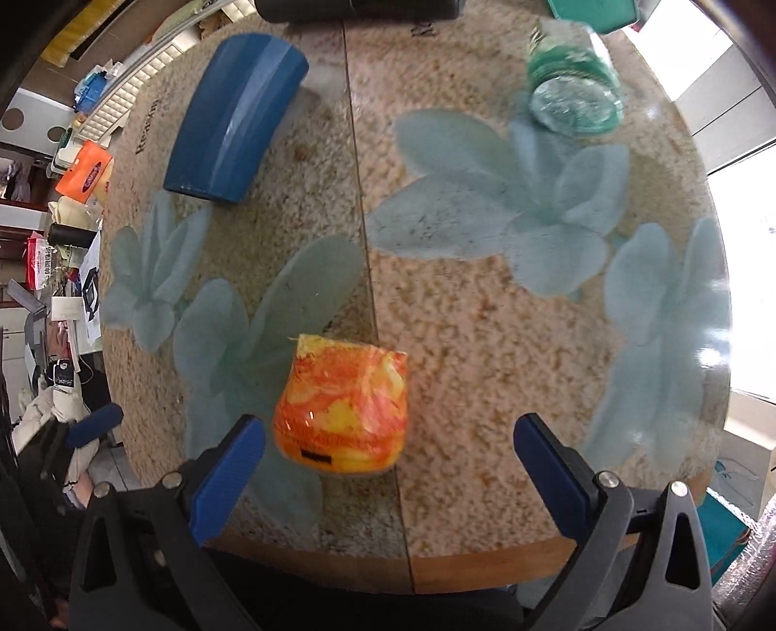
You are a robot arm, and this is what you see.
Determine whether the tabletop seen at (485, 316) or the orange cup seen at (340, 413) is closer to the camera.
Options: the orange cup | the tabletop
the orange cup
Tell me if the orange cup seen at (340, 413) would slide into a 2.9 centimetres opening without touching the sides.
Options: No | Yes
No
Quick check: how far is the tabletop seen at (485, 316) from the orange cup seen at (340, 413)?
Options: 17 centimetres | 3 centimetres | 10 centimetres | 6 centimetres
10 centimetres
